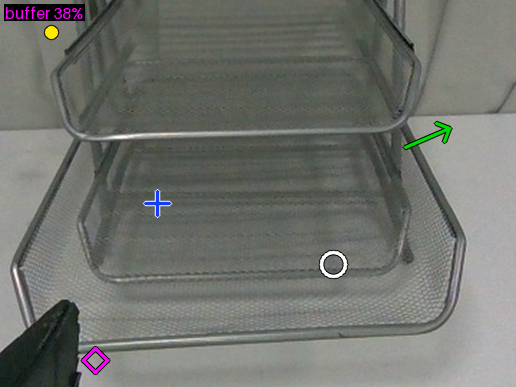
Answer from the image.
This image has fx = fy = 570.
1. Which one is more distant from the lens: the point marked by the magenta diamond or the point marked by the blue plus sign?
the point marked by the blue plus sign
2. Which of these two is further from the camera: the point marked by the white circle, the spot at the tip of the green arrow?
the spot at the tip of the green arrow
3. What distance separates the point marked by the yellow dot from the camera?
around 66.1 cm
